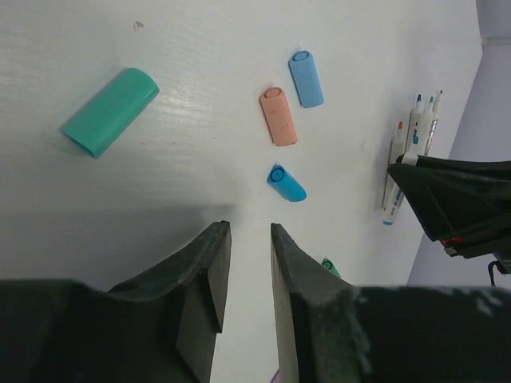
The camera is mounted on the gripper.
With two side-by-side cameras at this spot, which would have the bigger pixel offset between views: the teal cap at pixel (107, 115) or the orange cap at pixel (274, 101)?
the teal cap
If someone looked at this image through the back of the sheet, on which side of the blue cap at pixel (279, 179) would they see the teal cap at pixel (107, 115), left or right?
right
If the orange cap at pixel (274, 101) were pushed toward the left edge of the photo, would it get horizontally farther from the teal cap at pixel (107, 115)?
no
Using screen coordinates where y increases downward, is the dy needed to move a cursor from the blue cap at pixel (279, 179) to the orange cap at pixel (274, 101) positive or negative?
negative
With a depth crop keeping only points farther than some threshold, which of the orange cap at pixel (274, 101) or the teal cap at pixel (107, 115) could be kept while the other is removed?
the orange cap
